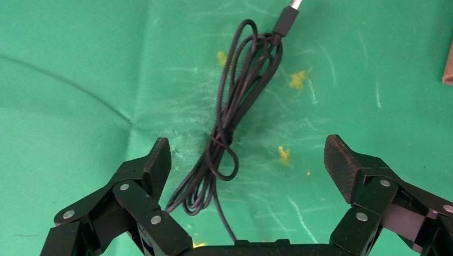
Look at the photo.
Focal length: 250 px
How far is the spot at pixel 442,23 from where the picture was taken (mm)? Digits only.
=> 191
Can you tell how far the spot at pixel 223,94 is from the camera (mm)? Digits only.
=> 175
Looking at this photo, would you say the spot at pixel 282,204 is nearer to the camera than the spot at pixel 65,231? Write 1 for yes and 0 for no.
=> 0
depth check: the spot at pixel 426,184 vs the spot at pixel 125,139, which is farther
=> spot at pixel 426,184
